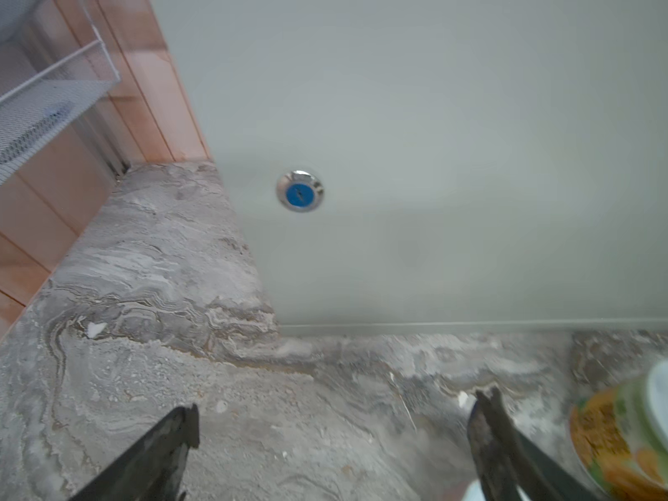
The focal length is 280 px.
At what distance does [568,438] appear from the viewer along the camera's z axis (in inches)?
8.89

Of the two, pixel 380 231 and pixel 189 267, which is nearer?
pixel 380 231

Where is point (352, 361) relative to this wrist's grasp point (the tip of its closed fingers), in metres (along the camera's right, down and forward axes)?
(0.020, 0.048, 0.179)

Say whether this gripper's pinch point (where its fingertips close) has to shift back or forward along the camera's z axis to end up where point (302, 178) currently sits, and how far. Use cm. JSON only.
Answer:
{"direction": "forward", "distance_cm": 6.0}

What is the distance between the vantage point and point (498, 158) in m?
0.145

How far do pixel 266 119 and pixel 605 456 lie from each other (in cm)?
29.0

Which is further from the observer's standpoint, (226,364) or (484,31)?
(226,364)

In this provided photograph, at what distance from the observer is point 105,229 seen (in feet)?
1.326

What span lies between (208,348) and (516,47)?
12.36 inches

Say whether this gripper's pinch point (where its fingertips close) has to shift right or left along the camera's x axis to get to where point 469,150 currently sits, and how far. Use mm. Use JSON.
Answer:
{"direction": "right", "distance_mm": 69}

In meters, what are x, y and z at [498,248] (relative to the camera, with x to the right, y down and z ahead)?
(0.111, -0.001, 0.194)

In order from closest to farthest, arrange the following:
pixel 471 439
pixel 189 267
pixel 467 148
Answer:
pixel 471 439, pixel 467 148, pixel 189 267

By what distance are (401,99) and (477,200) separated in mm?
75

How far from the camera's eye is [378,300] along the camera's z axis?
0.796ft

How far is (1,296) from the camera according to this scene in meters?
0.342

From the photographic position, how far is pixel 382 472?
0.713ft

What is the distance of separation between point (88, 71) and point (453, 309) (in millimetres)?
572

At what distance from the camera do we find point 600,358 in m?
0.264

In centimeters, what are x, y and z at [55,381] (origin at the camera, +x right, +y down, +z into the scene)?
(-27.8, 12.2, 27.1)

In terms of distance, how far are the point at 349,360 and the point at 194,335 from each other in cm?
16.6

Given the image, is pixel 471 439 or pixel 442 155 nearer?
pixel 471 439

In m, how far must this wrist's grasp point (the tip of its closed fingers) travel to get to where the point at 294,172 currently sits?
0.110

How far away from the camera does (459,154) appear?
0.143 m

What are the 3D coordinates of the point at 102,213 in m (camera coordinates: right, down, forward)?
(-0.357, -0.052, 0.426)

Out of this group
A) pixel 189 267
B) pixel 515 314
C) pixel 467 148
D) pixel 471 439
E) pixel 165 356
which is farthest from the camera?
pixel 189 267

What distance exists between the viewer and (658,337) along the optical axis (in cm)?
27.3
